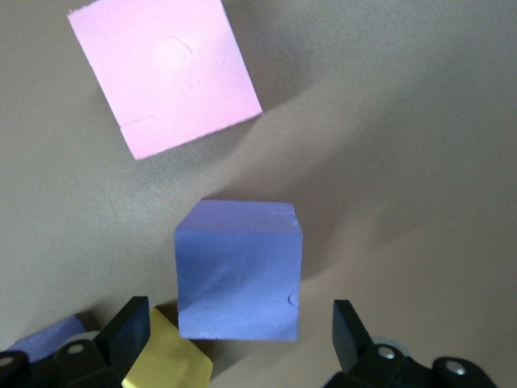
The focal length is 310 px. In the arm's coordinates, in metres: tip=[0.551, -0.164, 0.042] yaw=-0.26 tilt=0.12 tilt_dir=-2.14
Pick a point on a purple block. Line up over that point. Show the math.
Purple block: pixel (238, 271)
Spot straight below the gripper: (241, 315)
Gap right in the image ~ 0.001 m
Gap up in the image ~ 0.029 m
Image right, in the arm's axes = (cos(yaw), sin(yaw)) = (cos(-0.26), sin(-0.26)) = (0.966, -0.257)
Image up, in the arm's axes = (-sin(yaw), cos(yaw)) = (0.257, 0.966)
Move = gap right * image right + gap up * image up = 0.001 * (0.966, -0.257) + 0.029 * (0.257, 0.966) = (0.008, 0.028) m
Goal = tip + move = (0.551, -0.164) + (0.008, 0.028) = (0.559, -0.136) m
Distance to move = sqrt(0.008**2 + 0.028**2) = 0.029 m
Lined up before the move (within 0.02 m)? 0.029 >= 0.02, so no
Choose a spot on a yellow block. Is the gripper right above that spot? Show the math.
Yellow block: pixel (166, 359)
Spot straight below the gripper: (241, 315)
Gap right in the image ~ -0.052 m
Gap up in the image ~ -0.046 m
Image right, in the arm's axes = (cos(yaw), sin(yaw)) = (cos(-0.26), sin(-0.26)) = (0.966, -0.257)
Image up, in the arm's axes = (-sin(yaw), cos(yaw)) = (0.257, 0.966)
Move = gap right * image right + gap up * image up = -0.052 * (0.966, -0.257) + (-0.046) * (0.257, 0.966) = (-0.062, -0.031) m
Goal = tip + move = (0.551, -0.164) + (-0.062, -0.031) = (0.489, -0.195) m
Distance to move = sqrt((-0.062)**2 + (-0.031)**2) = 0.069 m
Lined up (within 0.02 m)? 0.069 >= 0.02, so no
